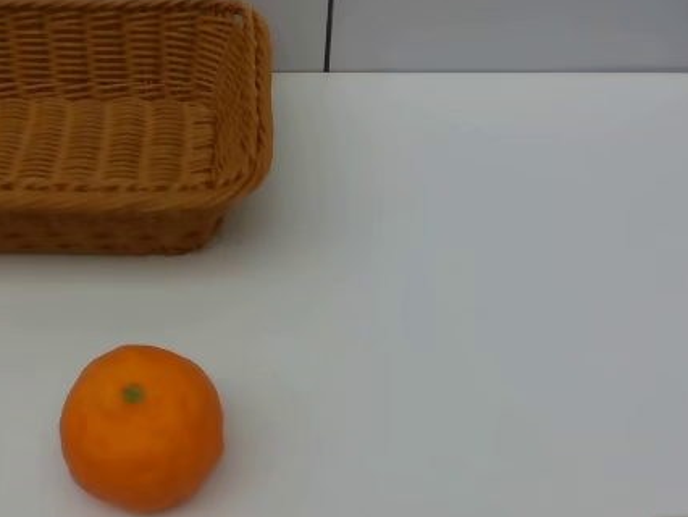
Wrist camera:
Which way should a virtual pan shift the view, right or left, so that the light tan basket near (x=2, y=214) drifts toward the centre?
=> left
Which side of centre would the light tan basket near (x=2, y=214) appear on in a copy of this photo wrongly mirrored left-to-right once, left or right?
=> right
